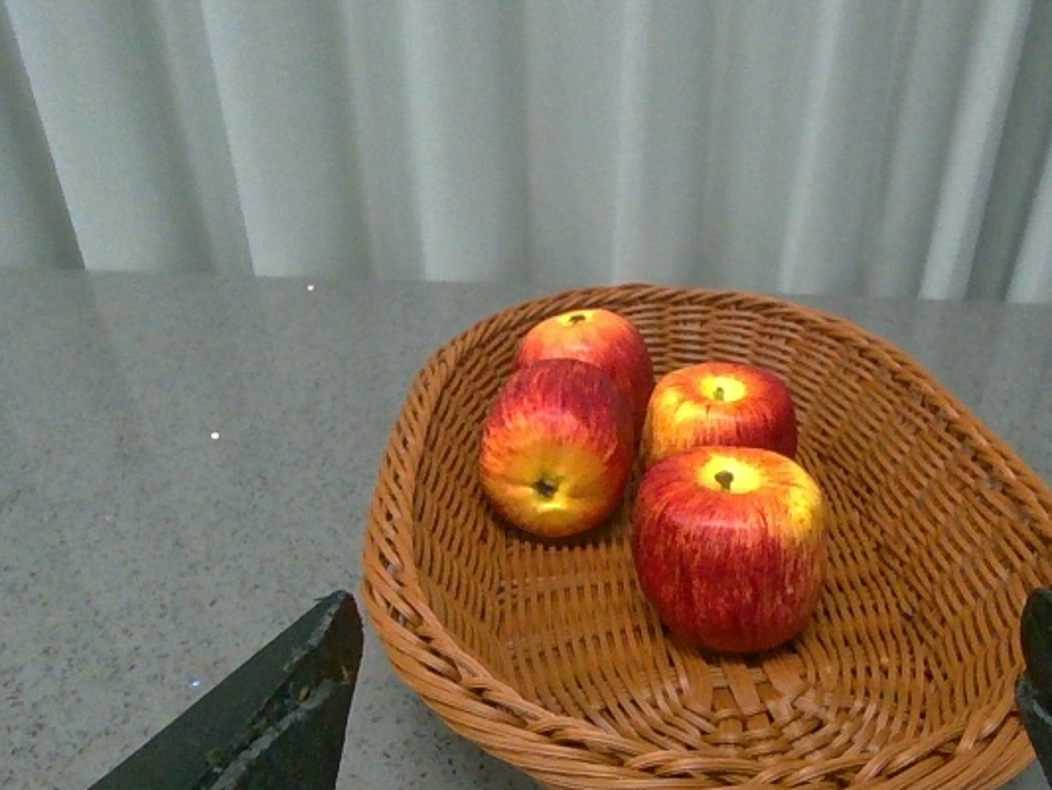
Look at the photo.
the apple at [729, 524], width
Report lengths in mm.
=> 64mm.
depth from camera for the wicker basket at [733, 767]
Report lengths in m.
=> 0.18m.
